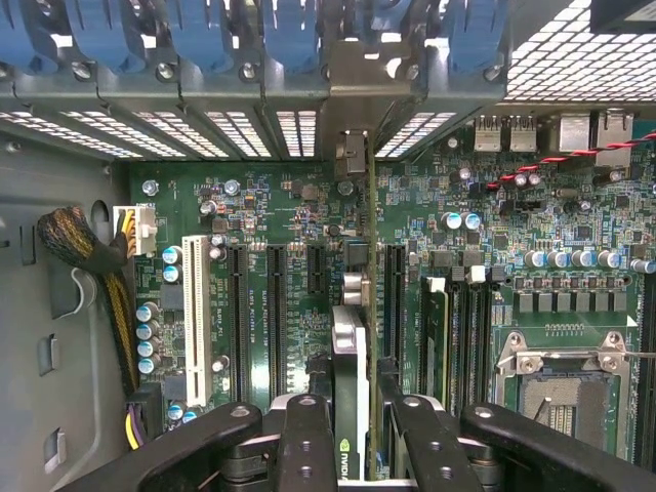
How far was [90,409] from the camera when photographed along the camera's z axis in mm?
181

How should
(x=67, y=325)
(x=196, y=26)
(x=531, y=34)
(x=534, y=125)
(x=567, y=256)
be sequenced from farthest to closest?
(x=567, y=256) > (x=534, y=125) > (x=67, y=325) > (x=531, y=34) > (x=196, y=26)

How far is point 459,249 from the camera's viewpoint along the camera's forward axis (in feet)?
0.701

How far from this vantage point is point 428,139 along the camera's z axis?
0.158 m

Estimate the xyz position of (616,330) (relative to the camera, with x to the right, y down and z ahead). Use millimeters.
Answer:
(159, 44, 220)

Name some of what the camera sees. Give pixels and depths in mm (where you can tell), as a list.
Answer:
- motherboard (276, 204): 209 mm
- gpu (351, 365)

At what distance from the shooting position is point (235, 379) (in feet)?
0.701

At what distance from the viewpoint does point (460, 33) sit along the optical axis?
8.8cm

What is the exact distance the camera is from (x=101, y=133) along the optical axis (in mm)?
141

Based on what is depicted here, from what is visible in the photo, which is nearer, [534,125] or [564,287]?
[534,125]

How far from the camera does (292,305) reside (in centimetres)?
21.3

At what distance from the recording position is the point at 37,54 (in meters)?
0.089

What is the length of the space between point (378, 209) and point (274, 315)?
0.255 feet

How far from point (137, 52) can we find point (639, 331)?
0.267m

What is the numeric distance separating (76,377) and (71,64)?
0.434 feet

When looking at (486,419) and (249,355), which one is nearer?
(486,419)

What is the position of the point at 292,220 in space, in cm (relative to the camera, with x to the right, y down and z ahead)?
(-1.8, -1.6, 21.0)

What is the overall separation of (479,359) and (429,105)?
6.12 inches
